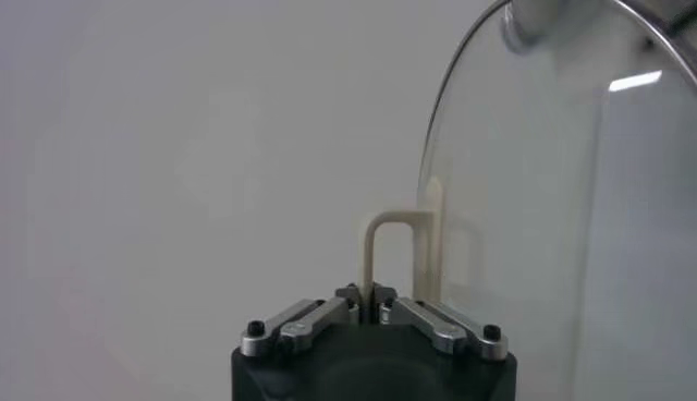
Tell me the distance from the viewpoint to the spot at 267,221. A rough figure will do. 0.60 m
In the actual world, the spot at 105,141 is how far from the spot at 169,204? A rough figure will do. 0.17 m
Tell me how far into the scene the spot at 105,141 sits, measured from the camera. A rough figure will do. 0.64 m
